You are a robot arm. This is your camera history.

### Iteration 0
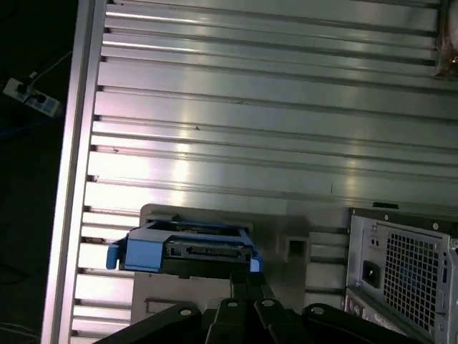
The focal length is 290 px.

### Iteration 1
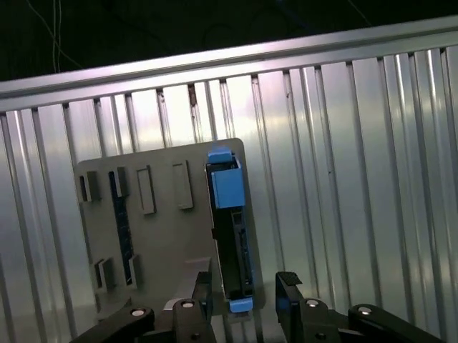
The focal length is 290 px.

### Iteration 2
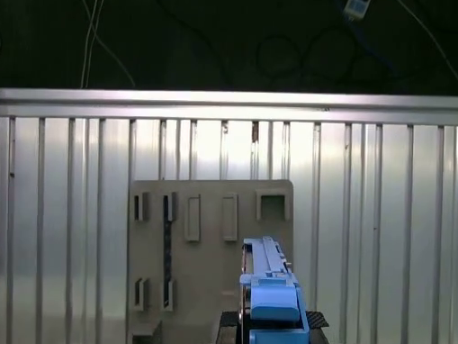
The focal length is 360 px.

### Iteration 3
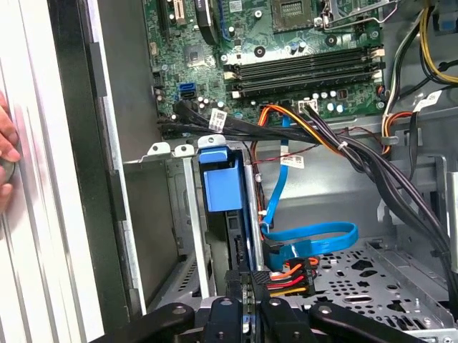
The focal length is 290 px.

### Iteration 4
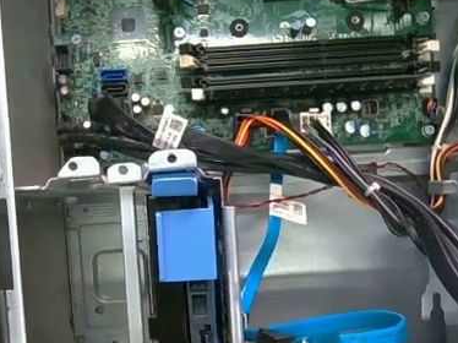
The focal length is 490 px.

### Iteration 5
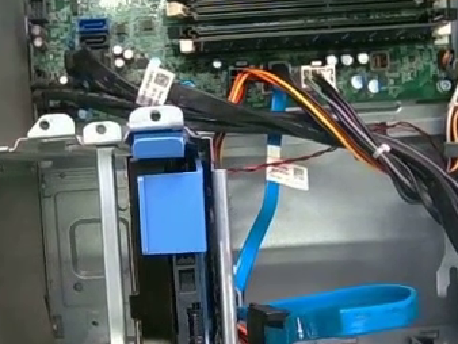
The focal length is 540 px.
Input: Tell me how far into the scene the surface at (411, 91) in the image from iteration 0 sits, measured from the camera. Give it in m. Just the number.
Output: 0.385
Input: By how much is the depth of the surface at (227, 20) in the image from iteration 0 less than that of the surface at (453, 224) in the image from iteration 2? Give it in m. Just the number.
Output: 0.059
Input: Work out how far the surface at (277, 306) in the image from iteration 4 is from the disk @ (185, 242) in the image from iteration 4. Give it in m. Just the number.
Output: 0.180
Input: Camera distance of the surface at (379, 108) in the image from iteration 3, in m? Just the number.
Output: 0.297
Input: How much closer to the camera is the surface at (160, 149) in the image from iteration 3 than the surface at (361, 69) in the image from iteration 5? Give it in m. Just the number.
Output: 0.140
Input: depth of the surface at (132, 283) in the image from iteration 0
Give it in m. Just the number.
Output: 0.365
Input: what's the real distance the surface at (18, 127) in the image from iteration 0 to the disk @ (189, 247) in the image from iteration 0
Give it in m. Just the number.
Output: 1.271
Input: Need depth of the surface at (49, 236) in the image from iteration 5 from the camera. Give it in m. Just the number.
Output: 0.321
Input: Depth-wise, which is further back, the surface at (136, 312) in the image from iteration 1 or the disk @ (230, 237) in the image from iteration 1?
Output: disk @ (230, 237) in the image from iteration 1
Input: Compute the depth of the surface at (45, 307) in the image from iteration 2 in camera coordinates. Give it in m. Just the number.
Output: 0.470
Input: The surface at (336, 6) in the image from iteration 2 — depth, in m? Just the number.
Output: 1.295
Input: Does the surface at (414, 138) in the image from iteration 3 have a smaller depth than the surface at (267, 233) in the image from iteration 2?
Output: yes
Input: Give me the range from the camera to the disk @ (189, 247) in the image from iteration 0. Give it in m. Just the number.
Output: 0.216
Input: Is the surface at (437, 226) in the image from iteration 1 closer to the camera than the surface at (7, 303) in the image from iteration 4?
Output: no
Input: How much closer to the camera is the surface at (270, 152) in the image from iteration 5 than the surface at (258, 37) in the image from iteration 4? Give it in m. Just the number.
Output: 0.053
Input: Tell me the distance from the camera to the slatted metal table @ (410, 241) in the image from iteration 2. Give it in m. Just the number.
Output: 0.446
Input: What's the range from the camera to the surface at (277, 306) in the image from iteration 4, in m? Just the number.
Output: 0.335
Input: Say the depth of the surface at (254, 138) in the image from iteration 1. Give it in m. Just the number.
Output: 0.358
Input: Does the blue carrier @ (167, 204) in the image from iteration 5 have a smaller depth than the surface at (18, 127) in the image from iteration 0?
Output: yes
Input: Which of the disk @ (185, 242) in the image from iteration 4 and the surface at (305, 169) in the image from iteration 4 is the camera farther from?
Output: surface at (305, 169) in the image from iteration 4
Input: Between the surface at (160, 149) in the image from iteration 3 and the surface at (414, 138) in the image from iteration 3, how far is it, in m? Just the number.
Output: 0.207
